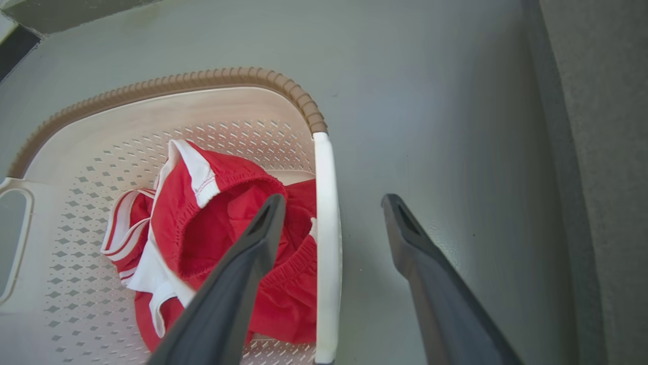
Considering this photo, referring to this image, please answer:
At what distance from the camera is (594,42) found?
138 millimetres

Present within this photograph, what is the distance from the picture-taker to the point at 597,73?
0.136 meters
